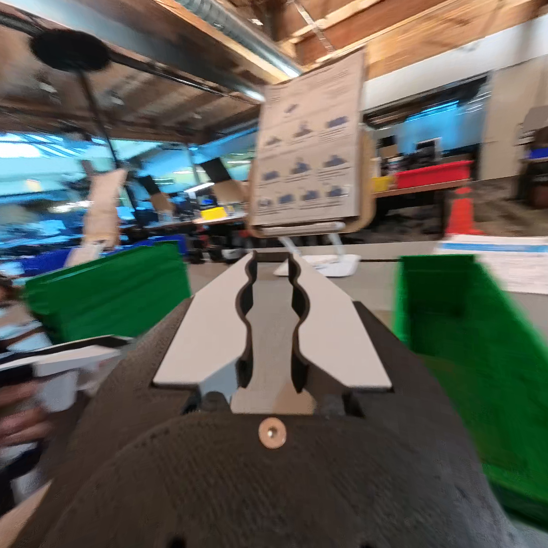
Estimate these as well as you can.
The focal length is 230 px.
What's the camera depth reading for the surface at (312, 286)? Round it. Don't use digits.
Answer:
Ten centimetres.
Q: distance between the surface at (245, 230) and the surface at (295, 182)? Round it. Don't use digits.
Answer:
One hundred ninety-five centimetres.
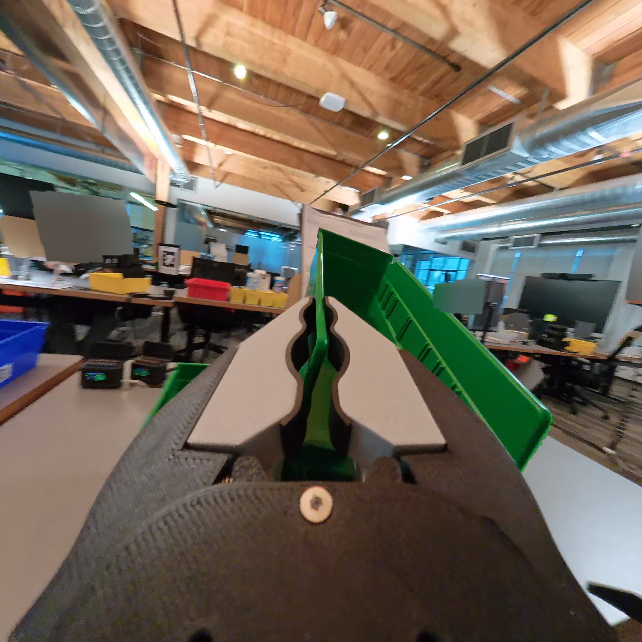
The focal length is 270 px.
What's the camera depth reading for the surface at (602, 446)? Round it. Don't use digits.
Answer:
Two hundred forty-one centimetres.
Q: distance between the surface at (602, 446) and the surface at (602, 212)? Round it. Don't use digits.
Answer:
Four hundred eighteen centimetres.
